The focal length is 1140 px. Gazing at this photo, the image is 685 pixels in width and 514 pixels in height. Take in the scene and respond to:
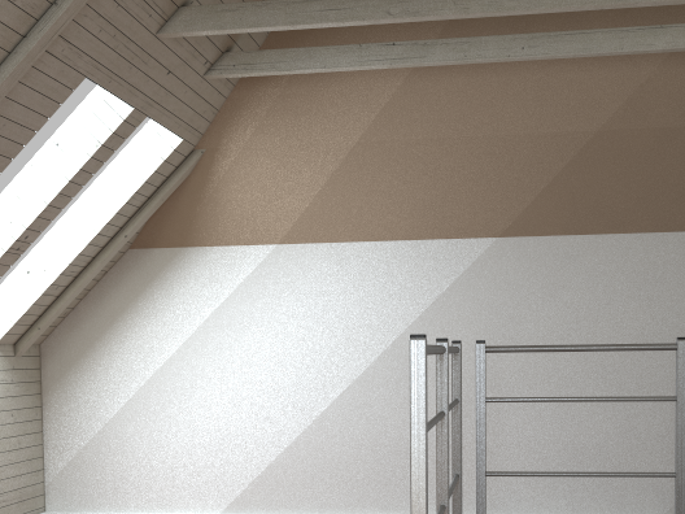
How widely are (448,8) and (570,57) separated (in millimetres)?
770

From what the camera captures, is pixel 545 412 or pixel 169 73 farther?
pixel 545 412

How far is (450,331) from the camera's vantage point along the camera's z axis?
521 centimetres

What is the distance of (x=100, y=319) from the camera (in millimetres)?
5464

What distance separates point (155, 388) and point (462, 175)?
68.6 inches

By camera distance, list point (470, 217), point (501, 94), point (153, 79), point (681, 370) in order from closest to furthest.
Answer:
point (681, 370)
point (153, 79)
point (501, 94)
point (470, 217)

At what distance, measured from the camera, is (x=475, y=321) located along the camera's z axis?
520cm

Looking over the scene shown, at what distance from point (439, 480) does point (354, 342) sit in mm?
2300

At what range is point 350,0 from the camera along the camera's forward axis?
155 inches

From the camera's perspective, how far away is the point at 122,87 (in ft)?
13.5

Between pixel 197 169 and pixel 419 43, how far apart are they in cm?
124

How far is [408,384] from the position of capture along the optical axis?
17.1ft

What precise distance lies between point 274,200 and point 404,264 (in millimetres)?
654

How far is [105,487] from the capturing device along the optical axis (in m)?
5.40

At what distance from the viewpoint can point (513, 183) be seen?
16.6ft

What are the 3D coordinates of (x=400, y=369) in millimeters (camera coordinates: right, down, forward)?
(265, 514, 5234)

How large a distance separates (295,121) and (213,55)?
1.95ft

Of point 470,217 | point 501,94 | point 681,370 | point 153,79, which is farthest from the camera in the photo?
point 470,217

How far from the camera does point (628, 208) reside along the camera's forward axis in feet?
16.6

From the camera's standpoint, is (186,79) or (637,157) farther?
(637,157)

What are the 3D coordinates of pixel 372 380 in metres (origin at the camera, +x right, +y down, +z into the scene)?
(0.14, 0.57, 5.24)

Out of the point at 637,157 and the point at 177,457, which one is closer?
the point at 637,157

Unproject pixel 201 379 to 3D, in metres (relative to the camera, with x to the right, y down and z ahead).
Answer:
(-0.67, 0.58, 5.37)
